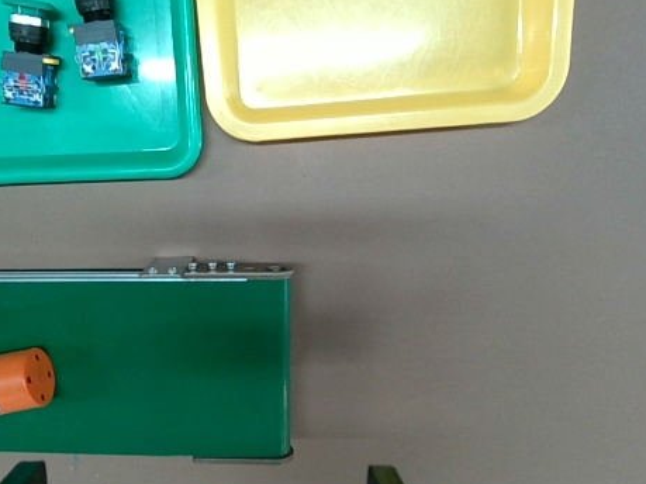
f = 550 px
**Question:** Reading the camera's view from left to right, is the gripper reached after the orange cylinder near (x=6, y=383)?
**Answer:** Yes

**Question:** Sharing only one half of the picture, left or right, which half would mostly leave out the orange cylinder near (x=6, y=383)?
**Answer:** Right

